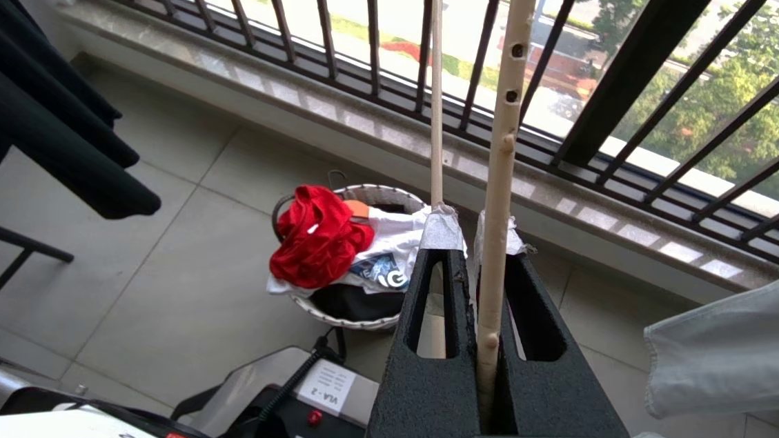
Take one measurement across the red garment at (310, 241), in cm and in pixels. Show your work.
True size ≈ 21.4 cm
Opposite edges: (278, 278), (344, 204)
Size in the image = √((344 - 278)² + (278 - 204)²) = 99 px
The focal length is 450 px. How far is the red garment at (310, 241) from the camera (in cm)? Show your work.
Depth = focal length × true size / size in the image = 450 × 21.4 / 99 = 97.3 cm
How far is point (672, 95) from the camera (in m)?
0.84
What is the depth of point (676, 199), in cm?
113.1
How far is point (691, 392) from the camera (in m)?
0.75
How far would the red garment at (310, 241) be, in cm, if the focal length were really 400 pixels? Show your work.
Depth = focal length × true size / size in the image = 400 × 21.4 / 99 = 86.5 cm
